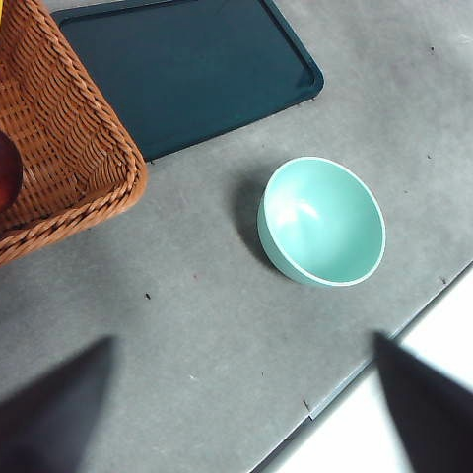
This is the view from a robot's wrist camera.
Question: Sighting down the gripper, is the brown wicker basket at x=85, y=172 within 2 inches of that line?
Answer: No

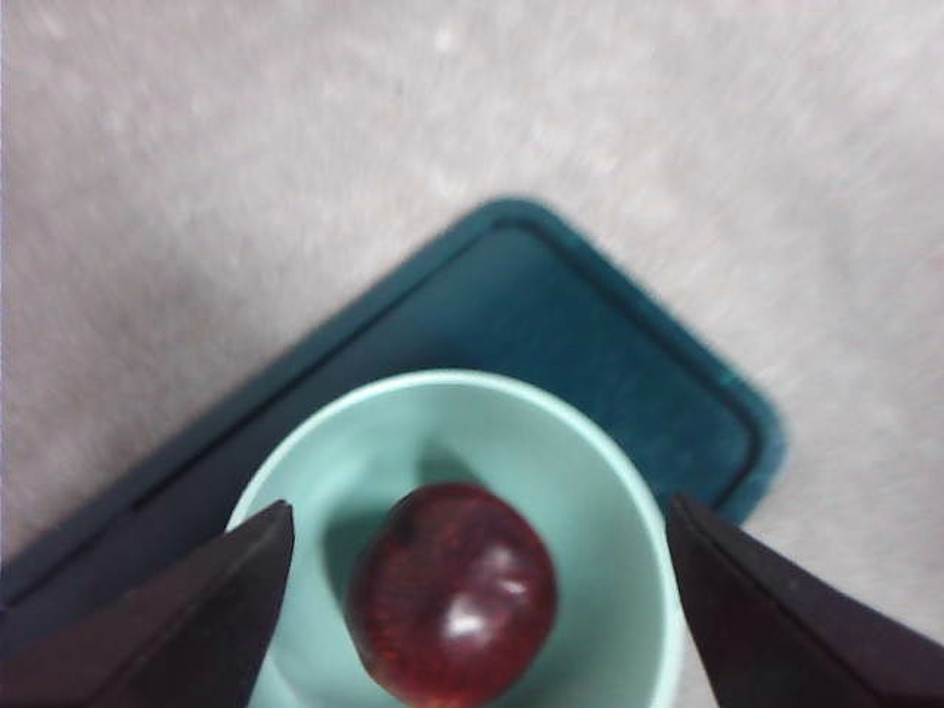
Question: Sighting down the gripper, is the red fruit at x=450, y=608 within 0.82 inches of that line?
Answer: No

